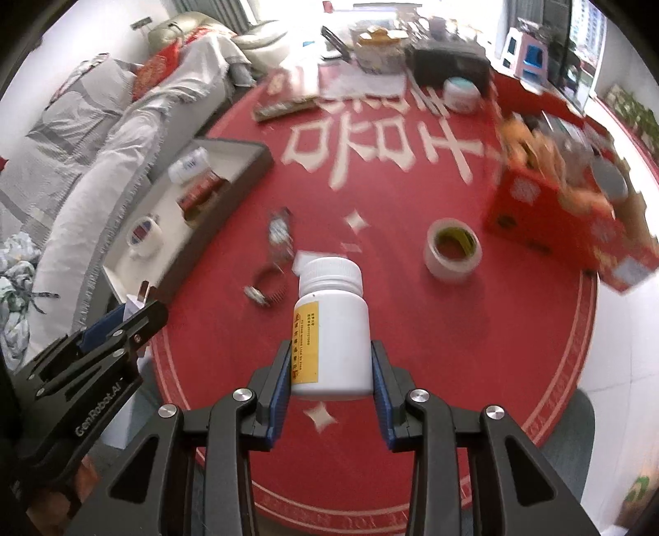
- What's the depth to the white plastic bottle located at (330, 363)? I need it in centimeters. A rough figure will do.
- The depth is 9cm.
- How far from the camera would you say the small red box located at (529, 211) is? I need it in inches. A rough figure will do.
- 7in from the camera.
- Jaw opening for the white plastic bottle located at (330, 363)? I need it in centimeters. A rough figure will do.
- I'd estimate 3cm.
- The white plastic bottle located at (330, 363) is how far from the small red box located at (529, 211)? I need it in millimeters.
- 218mm or so.
